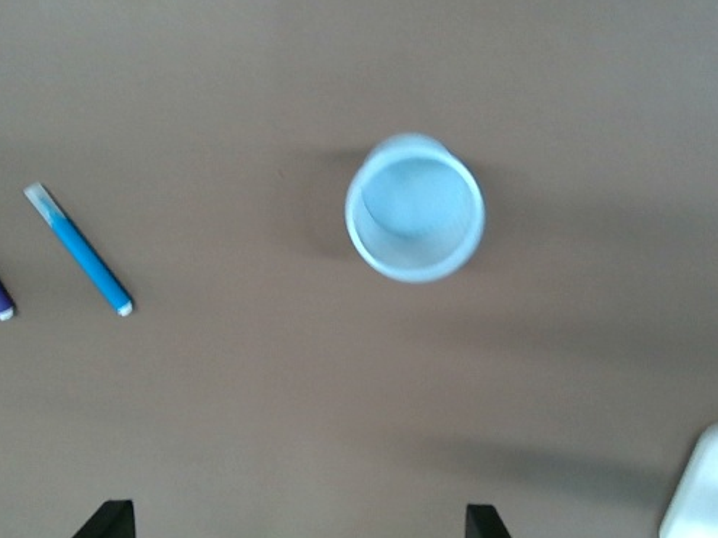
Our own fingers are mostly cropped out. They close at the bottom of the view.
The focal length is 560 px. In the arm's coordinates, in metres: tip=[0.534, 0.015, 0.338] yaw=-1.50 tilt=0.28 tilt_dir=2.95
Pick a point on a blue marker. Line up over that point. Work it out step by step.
Blue marker: at (61, 226)
Going straight down, the gripper lands at: (357, 231)
Gap right in the image ≈ -0.256 m
Gap up in the image ≈ 0.005 m
Image right, in the arm's axes = (cos(yaw), sin(yaw)) = (cos(-1.50), sin(-1.50)) = (0.071, -0.997)
Image up, in the arm's axes = (-sin(yaw), cos(yaw)) = (0.997, 0.071)
Move = gap right * image right + gap up * image up = -0.256 * (0.071, -0.997) + 0.005 * (0.997, 0.071) = (-0.013, 0.256) m
Goal = tip + move = (0.534, 0.015) + (-0.013, 0.256) = (0.521, 0.271) m
Length of the move = sqrt((-0.013)^2 + 0.256^2) = 0.256 m
Lined up to begin with (within 0.02 m)? 0.256 >= 0.02, so no
